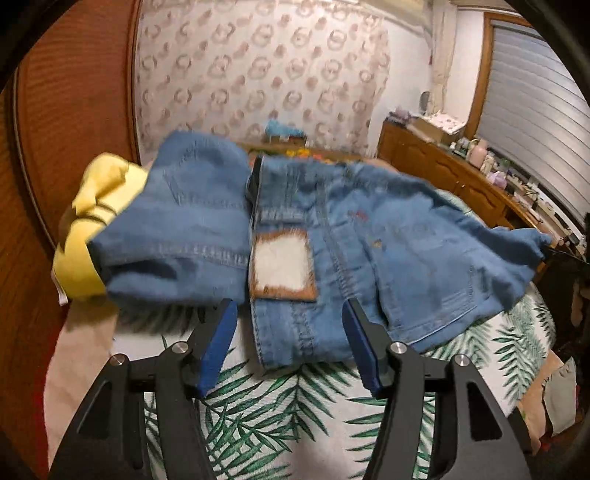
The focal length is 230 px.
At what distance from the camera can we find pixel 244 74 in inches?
55.44

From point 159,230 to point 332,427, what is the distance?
191 millimetres

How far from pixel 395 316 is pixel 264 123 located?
1.936m

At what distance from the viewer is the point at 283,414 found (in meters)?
0.113

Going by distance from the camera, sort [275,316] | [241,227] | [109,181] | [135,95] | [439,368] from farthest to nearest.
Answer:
[135,95]
[109,181]
[241,227]
[275,316]
[439,368]

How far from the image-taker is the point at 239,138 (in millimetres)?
1750

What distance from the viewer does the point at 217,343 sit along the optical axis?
0.082 m

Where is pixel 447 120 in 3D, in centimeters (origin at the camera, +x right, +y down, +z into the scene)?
(136.8, -109.9, 140.0)

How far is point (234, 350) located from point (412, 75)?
2590 mm

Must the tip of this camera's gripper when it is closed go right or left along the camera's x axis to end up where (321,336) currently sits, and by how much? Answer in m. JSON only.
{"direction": "right", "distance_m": 0.021}

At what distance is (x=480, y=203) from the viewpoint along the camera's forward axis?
1070mm

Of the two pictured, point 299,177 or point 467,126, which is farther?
point 467,126

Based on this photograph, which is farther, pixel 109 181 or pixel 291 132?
pixel 291 132

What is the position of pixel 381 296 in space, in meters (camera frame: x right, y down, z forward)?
(0.072, 0.039, 0.167)

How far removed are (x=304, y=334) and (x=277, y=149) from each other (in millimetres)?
1269

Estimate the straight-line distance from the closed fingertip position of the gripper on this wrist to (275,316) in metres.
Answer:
0.020

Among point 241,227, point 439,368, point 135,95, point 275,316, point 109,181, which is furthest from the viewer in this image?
point 135,95

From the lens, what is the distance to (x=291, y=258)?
0.586ft

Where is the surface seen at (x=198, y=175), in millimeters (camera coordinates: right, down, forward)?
(-112, -87, 252)

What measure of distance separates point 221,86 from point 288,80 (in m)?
0.552

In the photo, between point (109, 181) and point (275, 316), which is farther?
point (109, 181)

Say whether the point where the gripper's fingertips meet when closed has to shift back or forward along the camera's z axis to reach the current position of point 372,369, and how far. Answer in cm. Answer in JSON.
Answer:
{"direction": "back", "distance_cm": 6.4}

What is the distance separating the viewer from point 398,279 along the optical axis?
0.181 meters

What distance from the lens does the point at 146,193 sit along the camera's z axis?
0.686ft

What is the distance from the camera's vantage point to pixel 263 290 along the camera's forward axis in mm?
153

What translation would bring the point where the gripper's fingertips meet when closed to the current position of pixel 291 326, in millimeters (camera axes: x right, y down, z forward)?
(1, 16, 11)

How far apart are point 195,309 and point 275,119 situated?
1.925 metres
